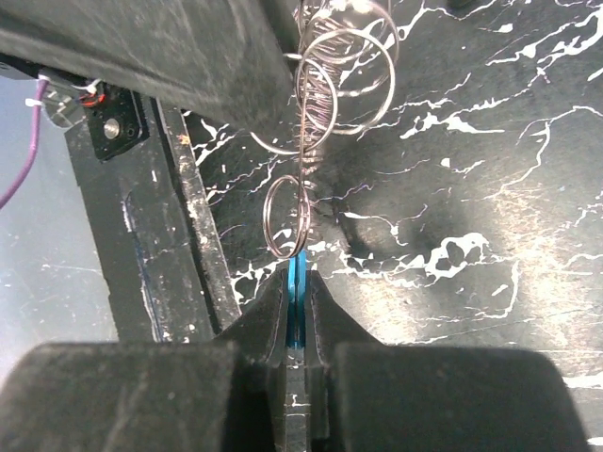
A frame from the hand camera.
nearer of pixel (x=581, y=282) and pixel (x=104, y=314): pixel (x=581, y=282)
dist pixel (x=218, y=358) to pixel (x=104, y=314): 41.8 cm
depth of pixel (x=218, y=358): 3.3 cm
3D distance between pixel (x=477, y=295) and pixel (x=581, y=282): 5.9 cm
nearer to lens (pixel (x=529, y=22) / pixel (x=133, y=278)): pixel (x=529, y=22)
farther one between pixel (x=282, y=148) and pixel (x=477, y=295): pixel (x=282, y=148)
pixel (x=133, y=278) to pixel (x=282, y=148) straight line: 20.5 cm
